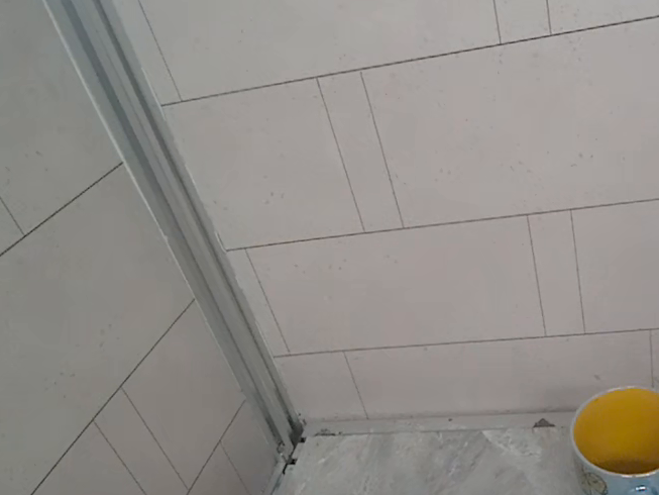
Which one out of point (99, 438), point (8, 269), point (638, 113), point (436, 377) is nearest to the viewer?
point (638, 113)

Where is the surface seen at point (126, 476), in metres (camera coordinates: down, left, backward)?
(0.180, 0.160, -0.592)

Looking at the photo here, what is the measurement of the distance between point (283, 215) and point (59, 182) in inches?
6.86

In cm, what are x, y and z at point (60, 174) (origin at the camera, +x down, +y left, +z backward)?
(-4.6, 19.2, -57.9)

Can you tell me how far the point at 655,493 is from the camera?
391mm

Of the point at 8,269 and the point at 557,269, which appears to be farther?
the point at 557,269

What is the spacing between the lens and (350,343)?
27.61 inches

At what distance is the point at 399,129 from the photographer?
0.571m

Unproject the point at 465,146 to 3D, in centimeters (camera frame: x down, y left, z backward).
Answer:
(-7.5, -11.4, -55.7)

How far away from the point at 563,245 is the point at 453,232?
0.322 feet

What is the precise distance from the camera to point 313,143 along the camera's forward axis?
1.984 feet

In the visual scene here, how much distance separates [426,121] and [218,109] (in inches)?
6.99

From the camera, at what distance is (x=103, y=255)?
60.3 cm

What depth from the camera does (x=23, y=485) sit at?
0.513 m

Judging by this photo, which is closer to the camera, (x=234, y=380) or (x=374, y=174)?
(x=374, y=174)

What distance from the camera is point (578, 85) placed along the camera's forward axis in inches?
19.71

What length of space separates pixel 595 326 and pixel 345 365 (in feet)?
0.868

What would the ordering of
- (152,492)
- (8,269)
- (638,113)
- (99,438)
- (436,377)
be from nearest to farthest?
(638,113) < (8,269) < (99,438) < (152,492) < (436,377)

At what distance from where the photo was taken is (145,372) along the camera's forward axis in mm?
624

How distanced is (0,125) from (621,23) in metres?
0.437

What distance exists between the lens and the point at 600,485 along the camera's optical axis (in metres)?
0.416

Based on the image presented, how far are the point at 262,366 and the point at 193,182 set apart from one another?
0.626 ft

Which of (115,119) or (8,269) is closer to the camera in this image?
(8,269)
